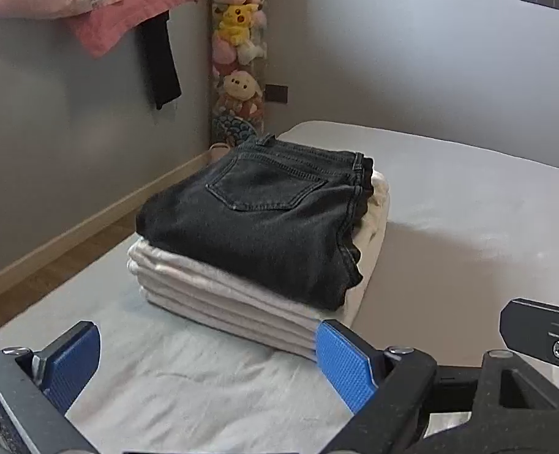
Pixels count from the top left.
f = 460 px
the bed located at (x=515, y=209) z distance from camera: 0.86 m
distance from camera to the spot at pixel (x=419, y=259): 0.68 m
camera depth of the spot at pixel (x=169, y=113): 1.91 m
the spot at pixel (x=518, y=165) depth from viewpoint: 1.12 m
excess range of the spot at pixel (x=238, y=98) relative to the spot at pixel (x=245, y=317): 1.61 m
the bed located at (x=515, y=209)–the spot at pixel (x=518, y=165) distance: 0.33 m
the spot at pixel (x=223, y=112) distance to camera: 2.14 m
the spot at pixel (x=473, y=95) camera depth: 1.86 m
